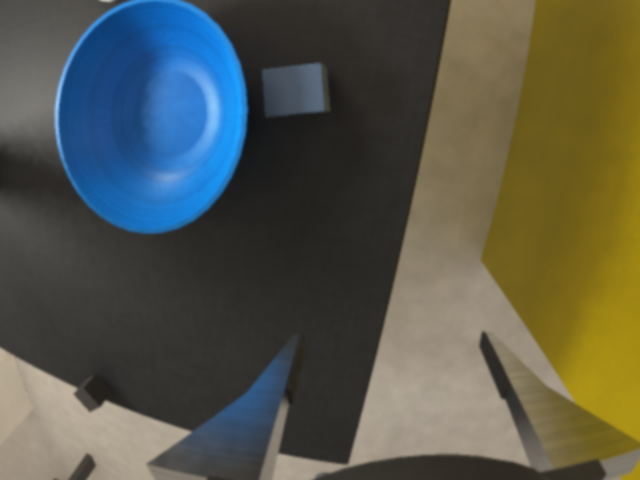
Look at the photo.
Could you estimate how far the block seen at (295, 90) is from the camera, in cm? 20.5cm.
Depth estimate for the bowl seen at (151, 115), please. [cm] 24.4cm.
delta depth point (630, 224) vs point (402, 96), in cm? 16.9cm.
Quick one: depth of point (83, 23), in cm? 23.1cm.
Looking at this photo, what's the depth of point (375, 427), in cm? 123.5cm.
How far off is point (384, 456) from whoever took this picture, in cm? 128.7cm.
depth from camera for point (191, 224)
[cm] 27.1cm.
